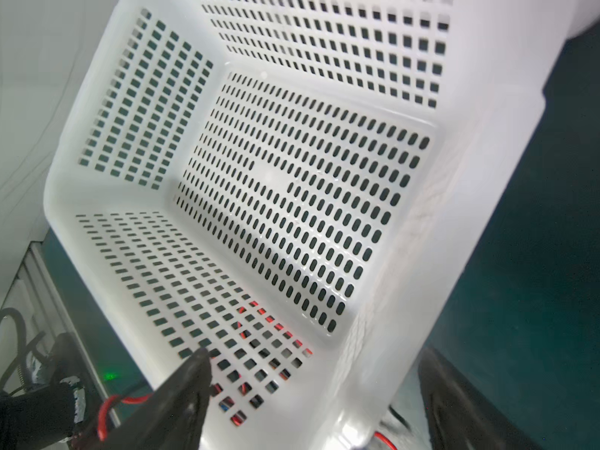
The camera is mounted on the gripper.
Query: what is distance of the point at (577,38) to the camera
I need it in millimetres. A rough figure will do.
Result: Approximately 157 millimetres.
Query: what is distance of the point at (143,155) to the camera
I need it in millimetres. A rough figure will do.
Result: Approximately 299 millimetres.
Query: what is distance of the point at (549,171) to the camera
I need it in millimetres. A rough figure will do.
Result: Approximately 158 millimetres.
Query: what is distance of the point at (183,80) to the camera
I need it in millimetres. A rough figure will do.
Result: Approximately 290 millimetres.
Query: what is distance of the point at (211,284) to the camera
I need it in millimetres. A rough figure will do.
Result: Approximately 236 millimetres.
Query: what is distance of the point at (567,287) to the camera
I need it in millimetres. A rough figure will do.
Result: Approximately 147 millimetres.
